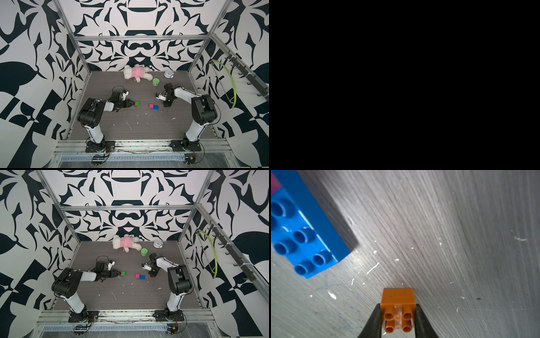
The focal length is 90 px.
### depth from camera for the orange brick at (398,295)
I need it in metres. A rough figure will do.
It's about 0.09 meters away.

